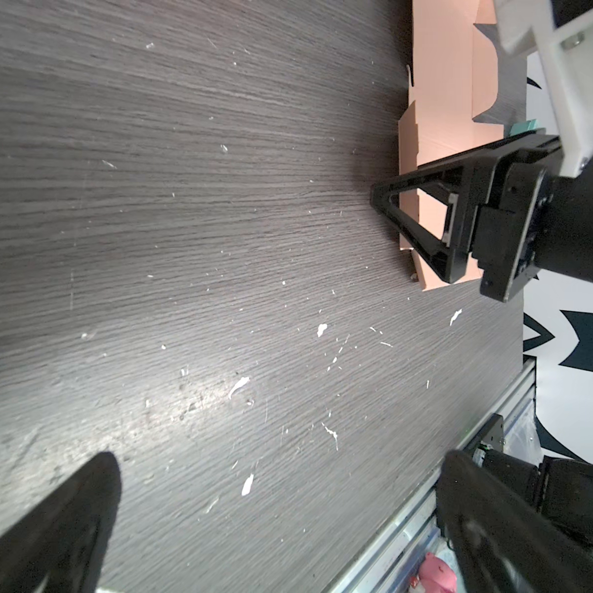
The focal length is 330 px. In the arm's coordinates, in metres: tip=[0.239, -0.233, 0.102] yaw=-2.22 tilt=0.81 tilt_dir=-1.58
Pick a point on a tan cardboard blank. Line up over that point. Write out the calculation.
Tan cardboard blank: at (453, 91)
Spot straight below the gripper: (152, 391)
Gap right in the picture ≈ 0.323 m
Gap up in the picture ≈ 0.241 m
Picture right, in the arm's axes = (cos(yaw), sin(yaw)) = (cos(-2.22), sin(-2.22)) = (-0.605, -0.797)
Picture up, in the arm's axes = (-sin(yaw), cos(yaw)) = (0.797, -0.605)
Move = gap right * picture right + gap up * picture up = 0.323 * (-0.605, -0.797) + 0.241 * (0.797, -0.605) = (-0.003, -0.403) m
Goal = tip + move = (0.239, -0.233) + (-0.003, -0.403) = (0.236, -0.636) m
Distance to move = sqrt((-0.003)^2 + (-0.403)^2) = 0.403 m
Already lined up (within 0.02 m)? 0.403 >= 0.02, so no
